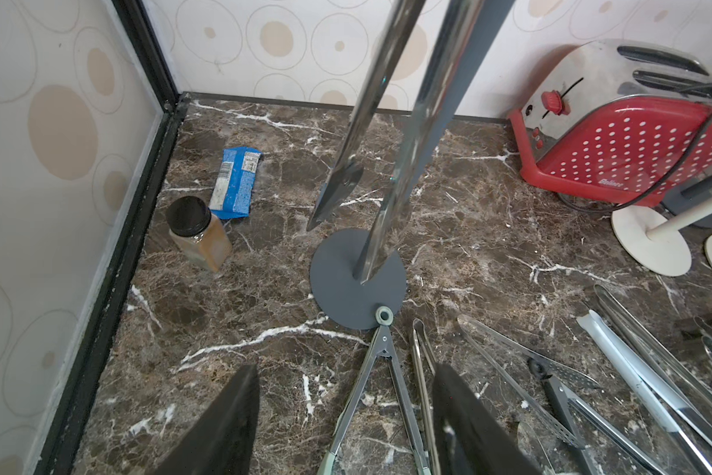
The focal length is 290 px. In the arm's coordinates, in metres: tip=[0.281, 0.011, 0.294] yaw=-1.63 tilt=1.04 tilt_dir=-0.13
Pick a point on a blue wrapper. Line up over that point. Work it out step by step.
Blue wrapper: at (229, 204)
Spot straight below the gripper: (315, 403)
Gap right in the image ≈ -0.141 m
Gap up in the image ≈ 0.235 m
Image right, in the arm's axes = (cos(yaw), sin(yaw)) = (cos(-1.63), sin(-1.63)) = (-0.059, -0.998)
Image up, in the arm's axes = (-sin(yaw), cos(yaw)) = (0.998, -0.059)
Move = gap right × image right + gap up × image up = -0.141 × (-0.059, -0.998) + 0.235 × (0.998, -0.059) = (0.243, 0.127) m
Target = tip + move = (0.281, 0.011) + (0.243, 0.127) = (0.524, 0.138) m
Distance to move = √(0.243² + 0.127²) = 0.274 m
Lined up to begin with (within 0.02 m)? 0.274 ≥ 0.02, so no
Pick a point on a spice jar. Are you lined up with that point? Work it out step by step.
Spice jar: at (197, 231)
Spot straight below the gripper: (315, 403)
Gap right in the image ≈ -0.139 m
Gap up in the image ≈ 0.146 m
Image right, in the arm's axes = (cos(yaw), sin(yaw)) = (cos(-1.63), sin(-1.63)) = (-0.059, -0.998)
Image up, in the arm's axes = (-sin(yaw), cos(yaw)) = (0.998, -0.059)
Move = gap right × image right + gap up × image up = -0.139 × (-0.059, -0.998) + 0.146 × (0.998, -0.059) = (0.154, 0.130) m
Target = tip + move = (0.281, 0.011) + (0.154, 0.130) = (0.435, 0.141) m
Distance to move = √(0.154² + 0.130²) = 0.202 m
Lined up (within 0.02 m)? 0.202 ≥ 0.02, so no
